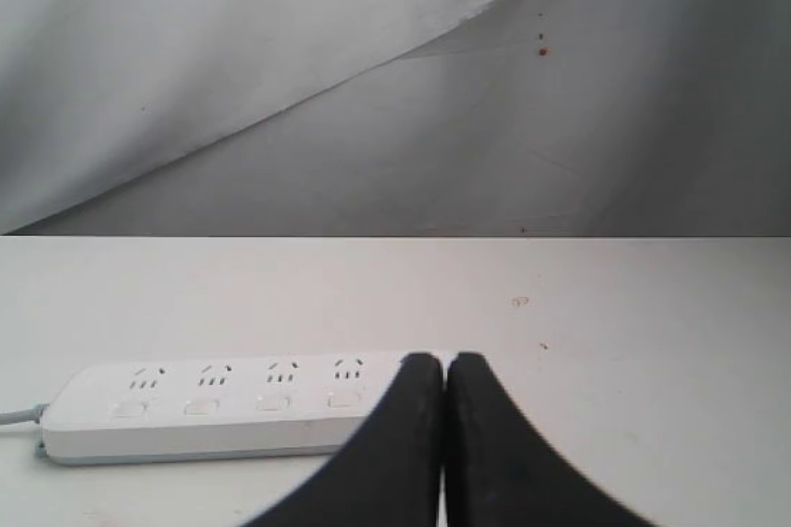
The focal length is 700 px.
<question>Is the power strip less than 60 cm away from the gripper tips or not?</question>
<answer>yes</answer>
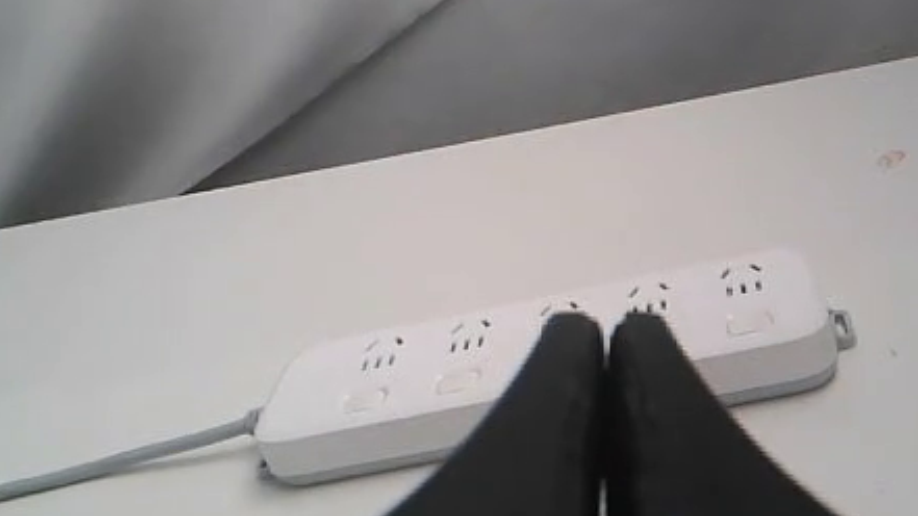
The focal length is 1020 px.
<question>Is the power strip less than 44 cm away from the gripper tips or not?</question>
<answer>yes</answer>
